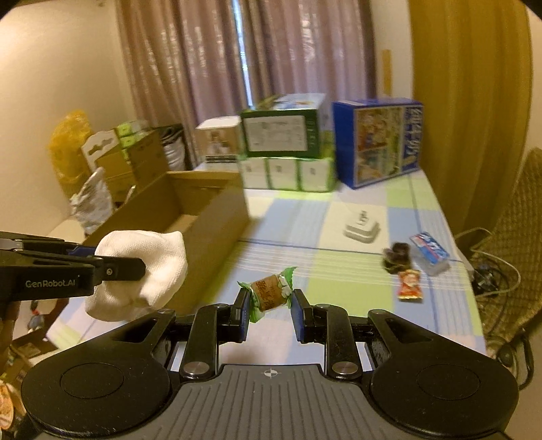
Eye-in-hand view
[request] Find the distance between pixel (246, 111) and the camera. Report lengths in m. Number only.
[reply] 0.587
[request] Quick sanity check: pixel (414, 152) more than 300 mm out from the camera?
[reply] Yes.
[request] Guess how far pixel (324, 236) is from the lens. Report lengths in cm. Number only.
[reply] 52.8
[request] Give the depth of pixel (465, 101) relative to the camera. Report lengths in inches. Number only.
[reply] 21.6
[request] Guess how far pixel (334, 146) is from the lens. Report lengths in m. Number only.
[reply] 0.678
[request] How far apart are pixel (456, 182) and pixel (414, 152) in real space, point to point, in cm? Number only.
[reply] 25.6
